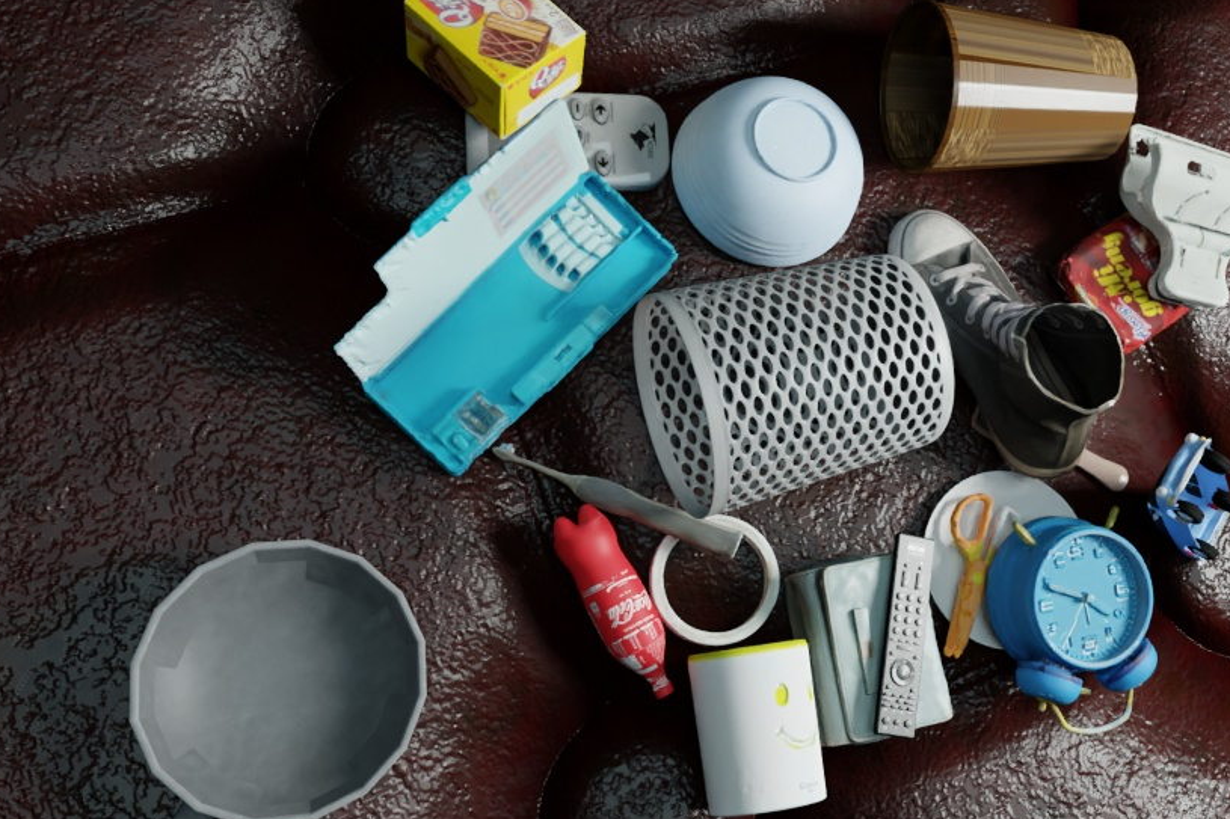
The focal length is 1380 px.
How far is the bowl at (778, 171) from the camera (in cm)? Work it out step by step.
Opposite edges: (671, 171), (863, 171)
Physical span across the line of sight ≈ 14.5 cm
Span in pixels = 863 − 671 = 192 px
Depth = focal length × physical span ÷ span in pixels = 1380 × 14.5 ÷ 192 = 104.2 cm
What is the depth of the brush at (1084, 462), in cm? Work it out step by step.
Opposite edges: (971, 424), (1130, 479)
Physical span across the line of sight ≈ 13.1 cm
Span in pixels = √((1130 − 971)² + (479 − 424)²) = 168 px
Depth = focal length × physical span ÷ span in pixels = 1380 × 13.1 ÷ 168 = 107.6 cm
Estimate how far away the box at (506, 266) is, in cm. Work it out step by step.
Opposite edges: (375, 403), (611, 185)
Physical span across the line of sight ≈ 22.4 cm
Span in pixels = √((611 − 375)² + (403 − 185)²) = 321 px
Depth = focal length × physical span ÷ span in pixels = 1380 × 22.4 ÷ 321 = 96.3 cm
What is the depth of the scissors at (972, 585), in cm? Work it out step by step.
Opposite edges: (969, 495), (962, 656)
Physical span across the line of sight ≈ 12.0 cm
Span in pixels = √((969 − 962)² + (656 − 495)²) = 161 px
Depth = focal length × physical span ÷ span in pixels = 1380 × 12.0 ÷ 161 = 102.9 cm
